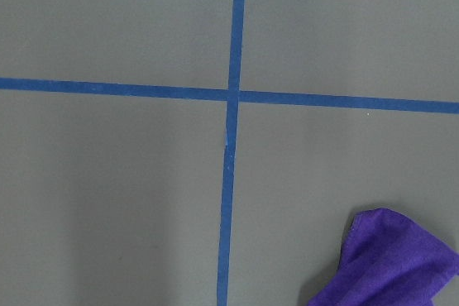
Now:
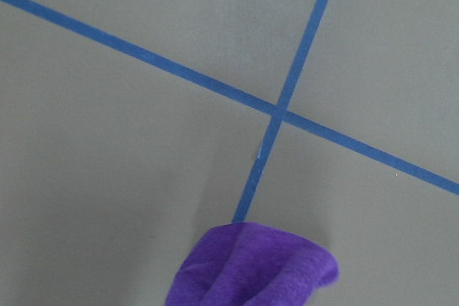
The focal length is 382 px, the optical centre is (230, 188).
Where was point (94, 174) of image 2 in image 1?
[88, 209]
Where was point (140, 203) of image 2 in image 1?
[135, 220]
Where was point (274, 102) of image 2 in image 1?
[226, 87]
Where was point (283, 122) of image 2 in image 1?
[240, 103]
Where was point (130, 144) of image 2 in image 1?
[109, 172]
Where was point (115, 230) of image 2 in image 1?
[122, 250]
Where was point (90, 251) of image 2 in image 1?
[108, 274]
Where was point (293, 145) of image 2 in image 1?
[256, 122]
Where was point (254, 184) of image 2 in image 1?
[231, 170]
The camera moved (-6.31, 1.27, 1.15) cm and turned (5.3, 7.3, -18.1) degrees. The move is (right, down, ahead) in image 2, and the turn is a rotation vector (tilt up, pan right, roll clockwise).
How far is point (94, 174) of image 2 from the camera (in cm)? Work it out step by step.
Same point in image 1: (88, 209)
Lens distortion: small
With the camera's turn undone = (88, 209) rotated by (-5.3, -7.3, 18.1) degrees = (24, 190)
Disparity in x = 24 - 94 = -70 px
Pixels from centre = 24 - 230 = -206 px
Depth = (focal length · move right - pixels from centre · move ahead) / disparity = (382 · (-6.31) - (-206) · 1.15) / (-70) = (-2410.42 - (-236.9)) / (-70) = -2173.52 / (-70) = 31.1 cm
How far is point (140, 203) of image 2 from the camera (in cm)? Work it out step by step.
Same point in image 1: (135, 220)
Lens distortion: small
With the camera's turn undone = (135, 220) rotated by (-5.3, -7.3, 18.1) degrees = (70, 217)
Disparity in x = 70 - 140 = -70 px
Pixels from centre = 70 - 230 = -160 px
Depth = (focal length · move right - pixels from centre · move ahead) / disparity = (382 · (-6.31) - (-160) · 1.15) / (-70) = (-2410.42 - (-184)) / (-70) = -2226.42 / (-70) = 31.8 cm
